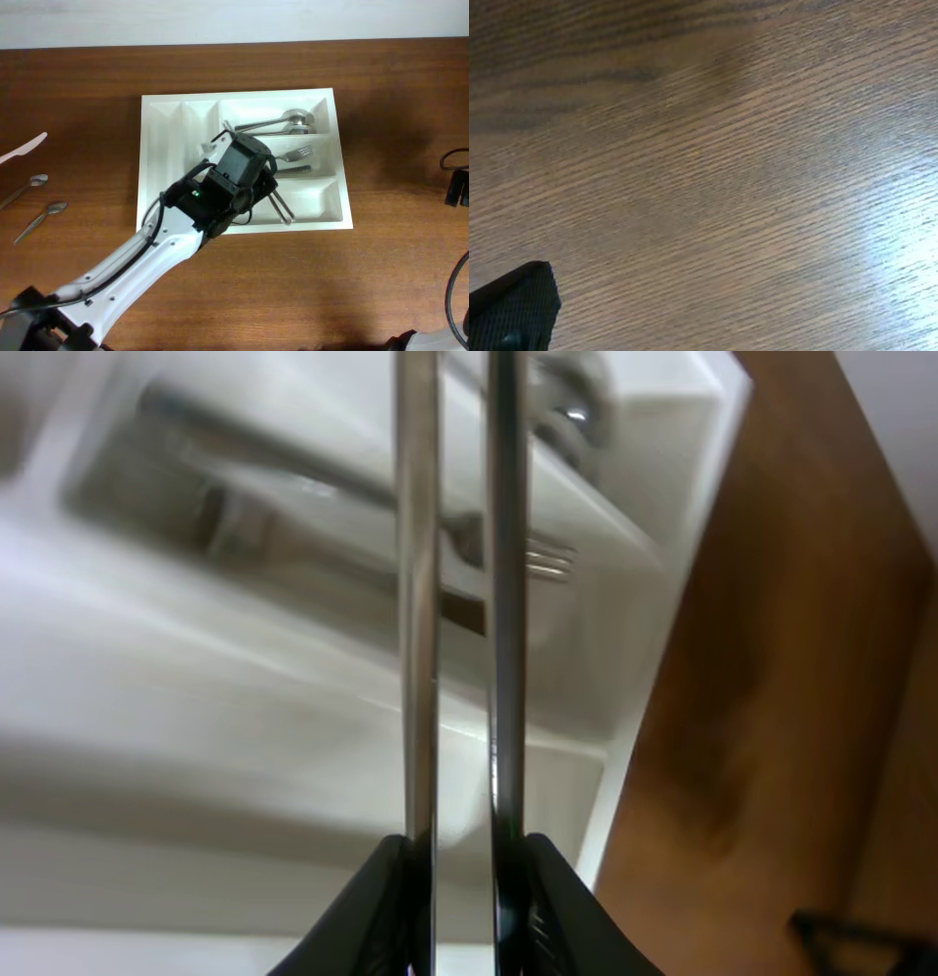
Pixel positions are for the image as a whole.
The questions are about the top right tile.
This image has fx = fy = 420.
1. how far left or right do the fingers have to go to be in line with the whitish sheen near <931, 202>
Right by 7.7 cm.
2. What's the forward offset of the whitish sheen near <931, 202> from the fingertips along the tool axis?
8.0 cm.
